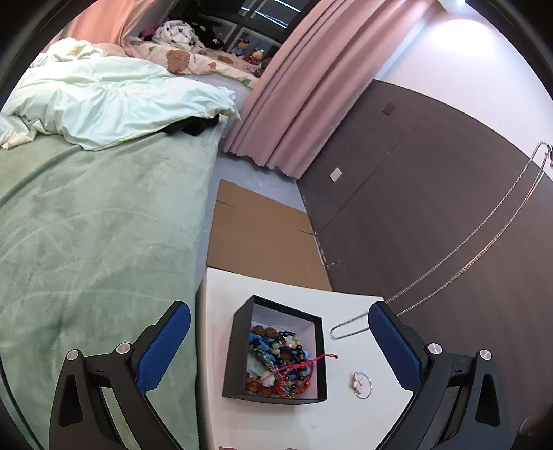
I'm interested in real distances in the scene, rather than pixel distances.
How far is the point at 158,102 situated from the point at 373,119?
131.8 cm

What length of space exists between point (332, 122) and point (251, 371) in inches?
66.80

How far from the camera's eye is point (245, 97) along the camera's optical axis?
1283 mm

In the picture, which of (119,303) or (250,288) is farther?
(250,288)

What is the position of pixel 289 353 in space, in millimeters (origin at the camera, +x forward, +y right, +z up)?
(250, 14, -146)

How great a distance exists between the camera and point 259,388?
0.660 ft

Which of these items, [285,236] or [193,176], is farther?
[285,236]

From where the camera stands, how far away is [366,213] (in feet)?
3.578

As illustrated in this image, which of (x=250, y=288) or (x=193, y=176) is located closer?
(x=250, y=288)

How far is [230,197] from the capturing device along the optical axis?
1.244 metres

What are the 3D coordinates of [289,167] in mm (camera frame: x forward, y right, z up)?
(1707, 95, 610)

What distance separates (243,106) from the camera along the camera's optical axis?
1.277 meters

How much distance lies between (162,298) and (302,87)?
1523 mm

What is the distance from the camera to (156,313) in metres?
0.216

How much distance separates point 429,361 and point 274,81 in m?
1.568

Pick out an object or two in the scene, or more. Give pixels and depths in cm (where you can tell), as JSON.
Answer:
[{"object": "white table", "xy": [345, 418], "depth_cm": 23.2}, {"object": "green sheet", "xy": [86, 242]}, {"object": "silver chain necklace", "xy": [484, 242]}, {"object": "dark wall panel", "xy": [431, 190], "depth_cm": 75.9}, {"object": "silver ring", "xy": [361, 384]}, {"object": "black box", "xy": [238, 350], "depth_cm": 20.5}]

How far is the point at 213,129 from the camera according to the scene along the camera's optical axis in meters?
0.653

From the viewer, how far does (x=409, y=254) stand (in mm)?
801
